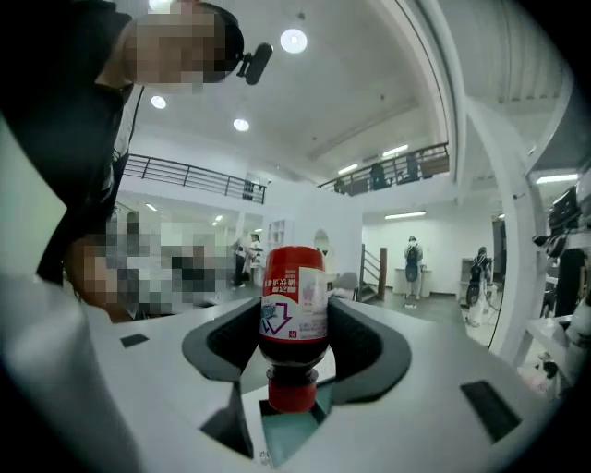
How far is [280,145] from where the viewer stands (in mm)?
6052

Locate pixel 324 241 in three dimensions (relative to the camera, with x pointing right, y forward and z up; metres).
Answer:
(0.573, 2.829, -0.182)

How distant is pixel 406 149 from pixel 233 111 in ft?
25.260

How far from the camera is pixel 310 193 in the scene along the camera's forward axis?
3345 millimetres

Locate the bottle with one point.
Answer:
(293, 309)

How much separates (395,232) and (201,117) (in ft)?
27.651

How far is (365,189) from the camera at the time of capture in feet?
13.450

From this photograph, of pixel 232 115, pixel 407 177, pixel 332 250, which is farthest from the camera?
pixel 232 115

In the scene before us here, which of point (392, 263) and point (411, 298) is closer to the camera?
point (411, 298)

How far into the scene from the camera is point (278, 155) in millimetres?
6635

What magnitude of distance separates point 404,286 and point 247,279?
484.1 cm

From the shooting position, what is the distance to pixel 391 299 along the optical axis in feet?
9.624

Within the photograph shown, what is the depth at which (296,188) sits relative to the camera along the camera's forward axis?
383.0cm

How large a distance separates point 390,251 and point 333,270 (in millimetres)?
2889

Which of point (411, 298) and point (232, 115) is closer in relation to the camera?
point (411, 298)

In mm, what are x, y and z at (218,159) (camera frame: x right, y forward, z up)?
(-3240, 4983, 3042)

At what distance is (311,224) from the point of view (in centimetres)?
317.3

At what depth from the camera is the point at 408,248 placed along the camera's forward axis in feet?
11.420
